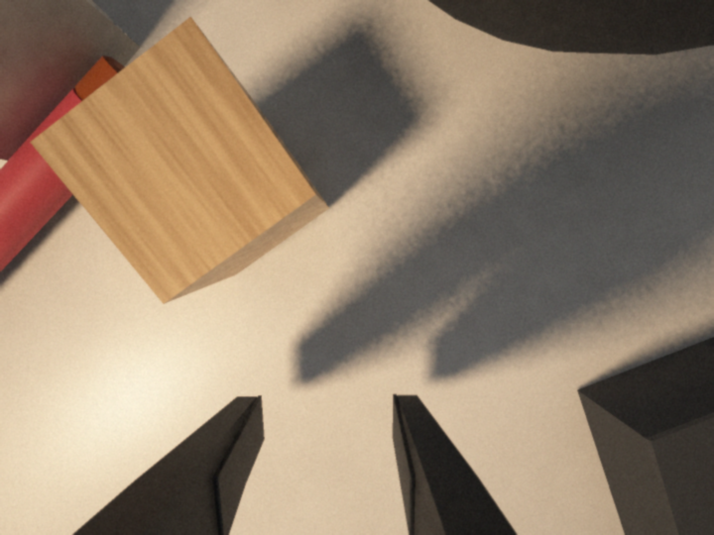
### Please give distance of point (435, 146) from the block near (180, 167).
around 8.1 cm

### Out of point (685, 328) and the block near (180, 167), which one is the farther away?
point (685, 328)

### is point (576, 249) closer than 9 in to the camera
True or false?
true

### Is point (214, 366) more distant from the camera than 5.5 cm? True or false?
true

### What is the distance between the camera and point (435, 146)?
around 10.4 cm

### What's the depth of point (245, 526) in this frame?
around 12.2 cm

